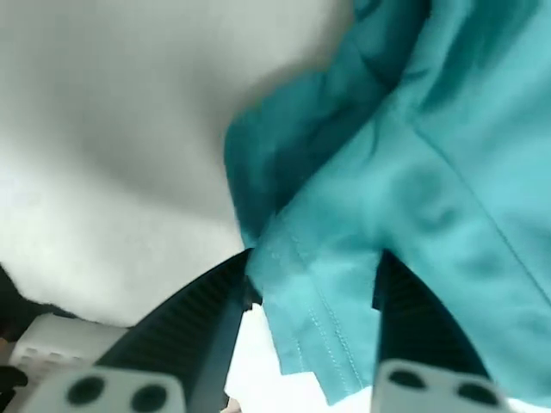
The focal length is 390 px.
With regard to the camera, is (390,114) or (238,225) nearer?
(390,114)

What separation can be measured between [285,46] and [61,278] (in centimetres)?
13.3

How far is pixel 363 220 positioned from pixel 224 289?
0.162 ft

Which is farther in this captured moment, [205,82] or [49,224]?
[49,224]

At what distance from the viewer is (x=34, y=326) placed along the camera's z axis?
0.576 ft

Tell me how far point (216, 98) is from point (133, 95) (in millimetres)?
25

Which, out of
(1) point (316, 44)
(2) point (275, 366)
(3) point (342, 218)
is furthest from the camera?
(2) point (275, 366)

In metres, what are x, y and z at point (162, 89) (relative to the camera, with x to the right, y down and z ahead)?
(-0.031, -0.032, 0.112)

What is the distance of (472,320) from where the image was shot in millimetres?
140

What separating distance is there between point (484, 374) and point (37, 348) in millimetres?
173

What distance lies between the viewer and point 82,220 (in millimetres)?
145

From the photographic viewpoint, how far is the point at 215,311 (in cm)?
10.0

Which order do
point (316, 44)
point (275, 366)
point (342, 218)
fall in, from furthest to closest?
point (275, 366), point (342, 218), point (316, 44)

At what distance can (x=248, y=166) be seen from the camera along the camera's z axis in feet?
0.40

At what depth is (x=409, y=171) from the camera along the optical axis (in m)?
0.12

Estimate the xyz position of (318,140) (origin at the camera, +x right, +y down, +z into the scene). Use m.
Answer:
(0.014, -0.018, 0.115)

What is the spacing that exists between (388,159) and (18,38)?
11.0cm

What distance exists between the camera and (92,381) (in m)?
0.07

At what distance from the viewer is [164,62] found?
0.11 metres

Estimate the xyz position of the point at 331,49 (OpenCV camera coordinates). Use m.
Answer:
(0.015, -0.039, 0.100)

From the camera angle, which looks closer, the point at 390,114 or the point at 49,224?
the point at 390,114

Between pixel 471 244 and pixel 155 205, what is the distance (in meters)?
0.11

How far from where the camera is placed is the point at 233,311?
4.30 inches
